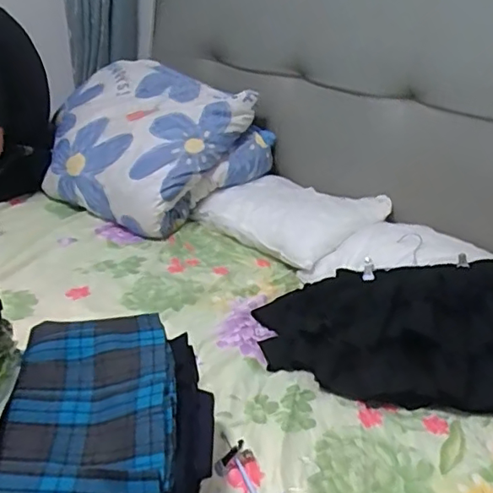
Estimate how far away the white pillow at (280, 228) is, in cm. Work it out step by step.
Edges: (193, 217), (392, 204)
Physical size ~ 49.3 cm
Size in the image = sqrt((392 - 193)**2 + (217 - 204)**2) = 199 px
Focal length ~ 550 px
Depth = focal length * physical size / size in the image = 550 * 49.3 / 199 = 136.3 cm
